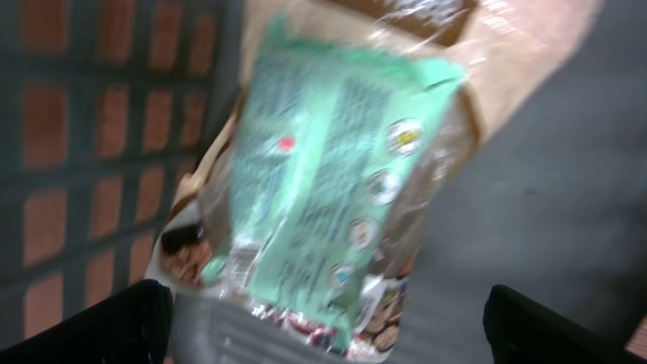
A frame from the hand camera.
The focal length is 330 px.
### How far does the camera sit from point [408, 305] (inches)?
Looks like 7.6 in.

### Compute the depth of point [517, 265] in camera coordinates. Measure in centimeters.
Roughly 17.3 cm from the viewpoint.

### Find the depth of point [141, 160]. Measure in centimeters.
14.3 cm from the camera.

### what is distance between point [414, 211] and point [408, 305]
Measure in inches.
3.0 in

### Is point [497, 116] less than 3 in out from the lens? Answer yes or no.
No.

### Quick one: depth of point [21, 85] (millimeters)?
Looks like 93 mm.

